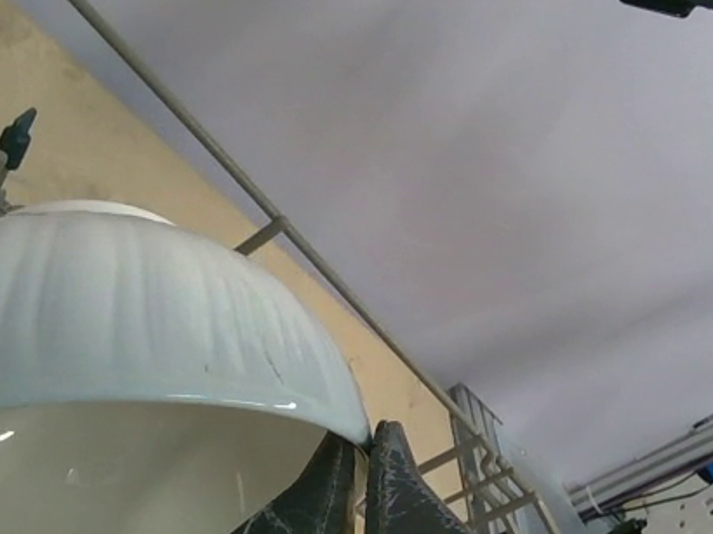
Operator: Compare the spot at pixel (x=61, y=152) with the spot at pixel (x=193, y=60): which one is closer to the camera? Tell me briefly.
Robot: It looks like the spot at pixel (x=61, y=152) is nearer.
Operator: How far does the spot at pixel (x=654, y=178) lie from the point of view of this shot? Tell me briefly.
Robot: The spot at pixel (x=654, y=178) sits about 66.4 centimeters away.
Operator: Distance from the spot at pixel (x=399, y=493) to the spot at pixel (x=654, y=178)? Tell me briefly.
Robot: Looks like 64.9 centimeters.
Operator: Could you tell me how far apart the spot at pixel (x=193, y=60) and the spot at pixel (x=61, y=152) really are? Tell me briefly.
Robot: Approximately 17.3 centimeters.
